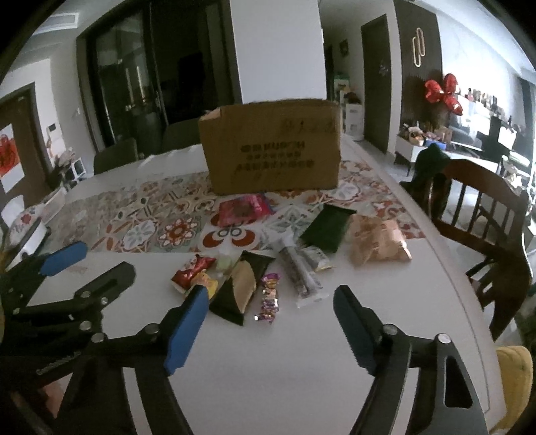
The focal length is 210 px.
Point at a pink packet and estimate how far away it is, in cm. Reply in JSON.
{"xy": [242, 208], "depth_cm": 30.6}
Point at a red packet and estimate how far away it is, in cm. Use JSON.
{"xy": [190, 269], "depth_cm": 21.9}
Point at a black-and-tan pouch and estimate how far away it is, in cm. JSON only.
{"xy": [240, 287], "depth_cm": 20.5}
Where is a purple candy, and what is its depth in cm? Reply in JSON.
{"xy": [268, 295], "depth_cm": 18.9}
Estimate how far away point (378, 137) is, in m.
2.54
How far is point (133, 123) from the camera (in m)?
1.38
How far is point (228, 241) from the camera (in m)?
0.28
